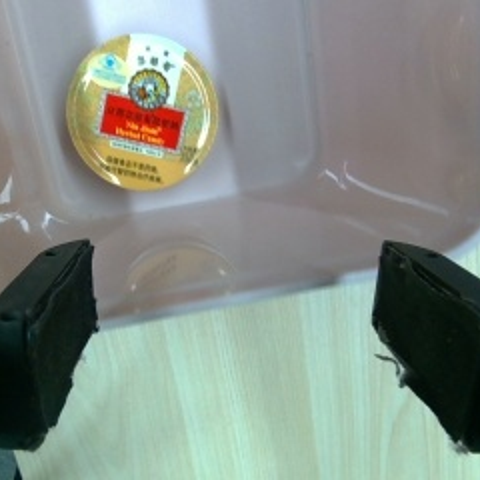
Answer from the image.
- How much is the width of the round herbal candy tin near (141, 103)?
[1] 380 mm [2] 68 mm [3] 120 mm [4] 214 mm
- [2]
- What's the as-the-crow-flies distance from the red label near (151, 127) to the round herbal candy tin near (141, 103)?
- 11 mm
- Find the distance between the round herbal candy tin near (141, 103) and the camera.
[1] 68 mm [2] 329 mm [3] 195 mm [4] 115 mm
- [3]
